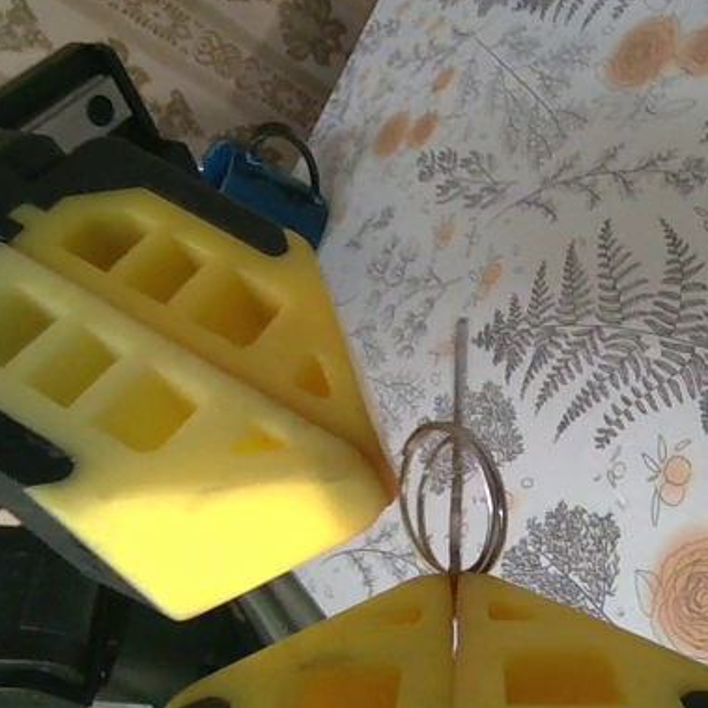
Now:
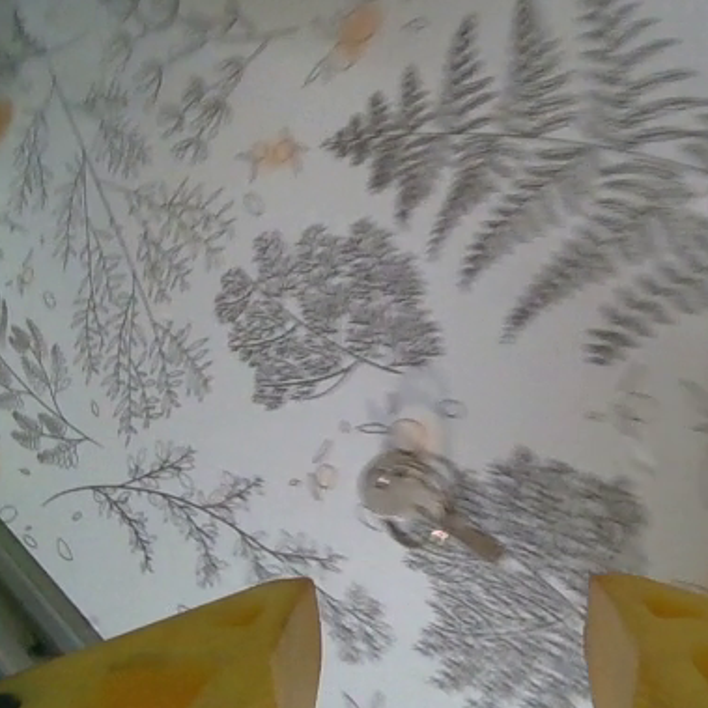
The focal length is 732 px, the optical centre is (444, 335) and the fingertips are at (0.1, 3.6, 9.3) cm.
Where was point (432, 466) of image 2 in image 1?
[516, 517]
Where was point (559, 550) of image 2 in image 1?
[578, 558]
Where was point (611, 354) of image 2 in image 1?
[606, 441]
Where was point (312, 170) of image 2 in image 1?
[465, 356]
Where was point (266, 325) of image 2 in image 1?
[438, 447]
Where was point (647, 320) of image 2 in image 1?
[624, 420]
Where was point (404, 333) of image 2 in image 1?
[505, 443]
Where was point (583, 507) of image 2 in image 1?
[590, 532]
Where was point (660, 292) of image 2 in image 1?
[631, 404]
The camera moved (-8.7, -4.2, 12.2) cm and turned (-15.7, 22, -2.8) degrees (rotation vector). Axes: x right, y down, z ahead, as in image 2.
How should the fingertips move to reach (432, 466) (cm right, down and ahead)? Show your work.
Match in image 1: (516, 517)
Lens distortion: small
Without the rotation = (516, 517) rotated by (15.7, -22, 2.8) degrees = (225, 310)
Shift in x = 225 - 432 = -207 px
Pixels from centre = 225 - 444 = -219 px
Depth = (focal length * move right - pixels from centre * move ahead) / shift = (732 * (-8.7) - (-219) * 12.2) / (-207) = (-6368.4 - (-2671.8)) / (-207) = -3696.6 / (-207) = 17.9 cm
Right of the camera = (x - centre x) * depth / focal length = (432 - 444) * 17.9 / 732 = -0.3 cm
Down from the camera = (y - centre y) * depth / focal length = (466 - 335) * 17.9 / 732 = 3.2 cm
From the fingertips = (right, down, depth) - fingertips = (-0.3, 3.2, 17.9) - (0.1, 3.6, 9.3) = (-0.4, -0.4, 8.6) cm
Between the fingers? no
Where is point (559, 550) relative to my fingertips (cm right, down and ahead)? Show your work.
Match in image 1: (578, 558)
Lens distortion: small
Without the rotation = (578, 558) rotated by (15.7, -22, 2.8) degrees = (286, 349)
Shift in x = 286 - 559 = -273 px
Pixels from centre = 286 - 444 = -158 px
Depth = (focal length * move right - pixels from centre * move ahead) / shift = (732 * (-8.7) - (-158) * 12.2) / (-273) = (-6368.4 - (-1927.6)) / (-273) = -4440.8 / (-273) = 16.3 cm
Right of the camera = (x - centre x) * depth / focal length = (559 - 444) * 16.3 / 732 = 2.6 cm
Down from the camera = (y - centre y) * depth / focal length = (550 - 335) * 16.3 / 732 = 4.8 cm
From the fingertips = (right, down, depth) - fingertips = (2.6, 4.8, 16.3) - (0.1, 3.6, 9.3) = (2.5, 1.2, 7.0) cm
Between the fingers? no
